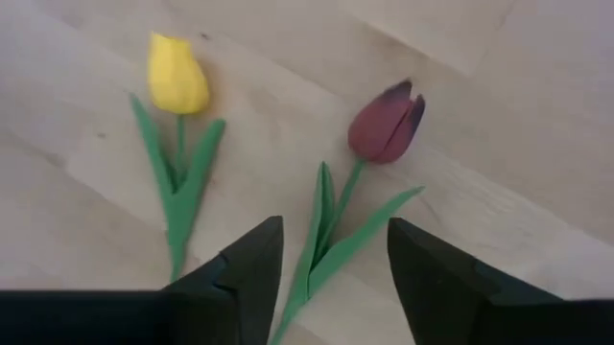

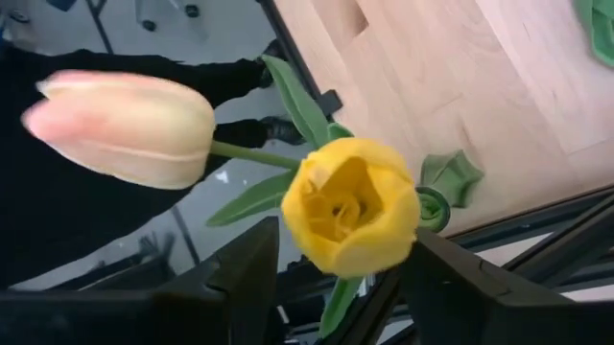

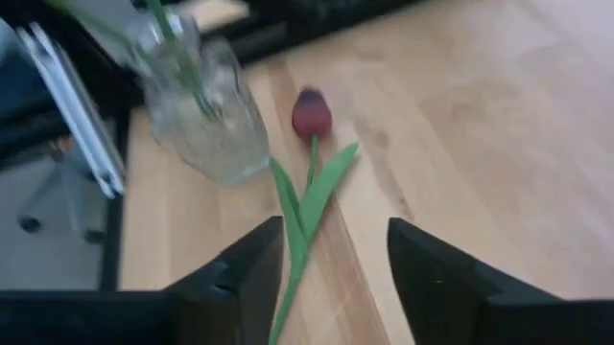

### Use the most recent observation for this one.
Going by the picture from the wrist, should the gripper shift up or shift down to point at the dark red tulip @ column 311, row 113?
Move up in the image.

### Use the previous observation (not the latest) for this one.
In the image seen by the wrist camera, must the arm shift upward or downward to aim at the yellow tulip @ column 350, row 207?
Shift up, then it points at the yellow tulip @ column 350, row 207.

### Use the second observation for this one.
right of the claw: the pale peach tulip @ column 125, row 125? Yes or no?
No.

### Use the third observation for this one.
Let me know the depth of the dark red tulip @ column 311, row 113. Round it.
Approximately 10 inches.

